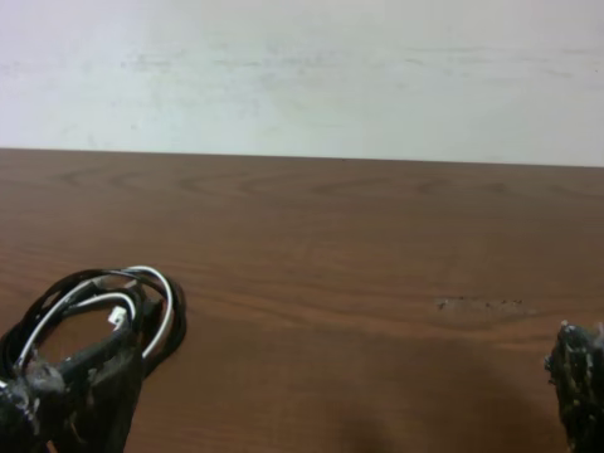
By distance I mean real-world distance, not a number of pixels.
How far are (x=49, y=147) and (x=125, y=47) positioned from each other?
25.8cm

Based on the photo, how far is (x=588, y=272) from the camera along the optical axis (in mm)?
350

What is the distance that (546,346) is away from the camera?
0.29 meters

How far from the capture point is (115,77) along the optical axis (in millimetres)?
649

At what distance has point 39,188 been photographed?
61.7cm

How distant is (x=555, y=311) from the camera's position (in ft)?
1.03

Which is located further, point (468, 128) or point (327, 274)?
point (468, 128)

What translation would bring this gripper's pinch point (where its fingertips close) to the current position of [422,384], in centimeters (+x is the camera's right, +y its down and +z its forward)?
(7.4, 7.4, 18.0)

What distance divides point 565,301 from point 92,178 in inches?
24.78

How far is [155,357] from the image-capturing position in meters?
0.32

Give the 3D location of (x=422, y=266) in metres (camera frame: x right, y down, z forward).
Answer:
(0.115, 0.038, 0.382)

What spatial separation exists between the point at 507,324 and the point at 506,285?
4.9 cm

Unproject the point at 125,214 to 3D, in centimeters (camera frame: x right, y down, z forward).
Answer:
(-21.6, -1.5, 52.3)

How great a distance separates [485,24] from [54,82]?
65.0 cm

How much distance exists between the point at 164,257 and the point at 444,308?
0.28 metres

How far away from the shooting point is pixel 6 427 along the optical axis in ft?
0.21

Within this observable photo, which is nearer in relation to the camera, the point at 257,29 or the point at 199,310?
the point at 199,310

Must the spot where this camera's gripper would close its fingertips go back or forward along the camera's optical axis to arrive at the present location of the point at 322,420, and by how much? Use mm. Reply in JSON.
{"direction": "forward", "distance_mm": 167}

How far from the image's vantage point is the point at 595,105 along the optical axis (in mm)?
494

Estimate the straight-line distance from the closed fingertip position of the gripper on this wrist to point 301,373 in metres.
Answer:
0.21

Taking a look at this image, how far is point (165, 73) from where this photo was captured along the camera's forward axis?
0.62 meters

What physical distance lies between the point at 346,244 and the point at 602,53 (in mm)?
397

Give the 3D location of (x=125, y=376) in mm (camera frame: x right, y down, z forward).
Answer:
(-37, 32, 91)

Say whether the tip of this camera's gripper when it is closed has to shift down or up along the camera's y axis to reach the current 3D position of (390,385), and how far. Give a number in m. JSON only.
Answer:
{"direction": "down", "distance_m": 0.075}

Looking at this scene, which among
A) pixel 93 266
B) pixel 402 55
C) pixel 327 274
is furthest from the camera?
pixel 402 55

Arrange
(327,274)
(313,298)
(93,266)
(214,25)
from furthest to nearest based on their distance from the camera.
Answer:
(214,25) > (93,266) > (327,274) > (313,298)
